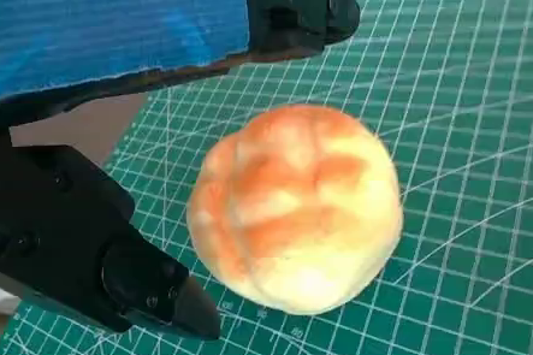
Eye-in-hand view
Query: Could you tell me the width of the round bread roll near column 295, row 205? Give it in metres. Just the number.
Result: 0.075
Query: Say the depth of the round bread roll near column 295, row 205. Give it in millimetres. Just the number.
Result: 146
